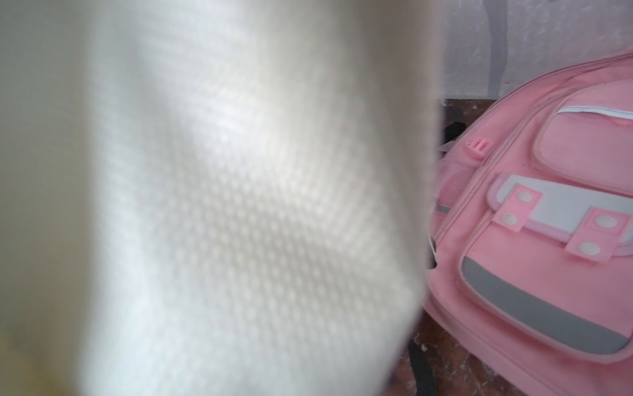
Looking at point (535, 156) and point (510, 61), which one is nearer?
point (535, 156)

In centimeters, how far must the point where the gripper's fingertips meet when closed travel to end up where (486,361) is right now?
20.3

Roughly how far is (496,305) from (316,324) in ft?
0.742

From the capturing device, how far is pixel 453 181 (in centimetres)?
31.6

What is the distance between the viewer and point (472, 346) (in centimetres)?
20.4

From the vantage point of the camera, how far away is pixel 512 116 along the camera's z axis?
1.053 feet

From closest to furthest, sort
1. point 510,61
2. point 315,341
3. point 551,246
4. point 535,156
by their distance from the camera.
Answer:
point 315,341 → point 551,246 → point 535,156 → point 510,61

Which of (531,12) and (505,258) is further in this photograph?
(531,12)

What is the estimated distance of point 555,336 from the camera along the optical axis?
0.571ft

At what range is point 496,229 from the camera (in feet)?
0.814

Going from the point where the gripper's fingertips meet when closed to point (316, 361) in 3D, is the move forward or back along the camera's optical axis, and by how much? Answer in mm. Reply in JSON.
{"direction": "back", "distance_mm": 33}

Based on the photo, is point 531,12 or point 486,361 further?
point 531,12

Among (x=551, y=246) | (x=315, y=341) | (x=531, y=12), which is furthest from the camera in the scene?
(x=531, y=12)

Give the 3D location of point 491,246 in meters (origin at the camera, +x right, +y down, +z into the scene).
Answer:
(0.198, 0.047, 0.241)

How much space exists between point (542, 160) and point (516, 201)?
6.3 cm

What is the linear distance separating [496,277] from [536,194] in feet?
0.348

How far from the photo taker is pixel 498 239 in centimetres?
24.2

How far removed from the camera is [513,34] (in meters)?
0.369

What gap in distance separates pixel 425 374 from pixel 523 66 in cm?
48.5

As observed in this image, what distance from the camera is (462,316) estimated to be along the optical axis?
0.215 meters

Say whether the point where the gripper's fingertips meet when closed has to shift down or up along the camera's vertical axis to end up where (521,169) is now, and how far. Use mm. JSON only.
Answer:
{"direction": "up", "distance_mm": 85}

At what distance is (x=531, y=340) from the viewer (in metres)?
0.183

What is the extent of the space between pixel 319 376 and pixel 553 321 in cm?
23.5

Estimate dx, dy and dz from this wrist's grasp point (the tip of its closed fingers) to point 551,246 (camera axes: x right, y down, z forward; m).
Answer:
(0.238, -0.007, 0.123)

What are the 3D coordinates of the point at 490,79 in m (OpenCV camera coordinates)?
(0.354, -0.218, 0.432)

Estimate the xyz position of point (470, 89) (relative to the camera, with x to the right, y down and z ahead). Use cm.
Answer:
(34.0, -21.5, 46.5)

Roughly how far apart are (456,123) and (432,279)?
1.022ft
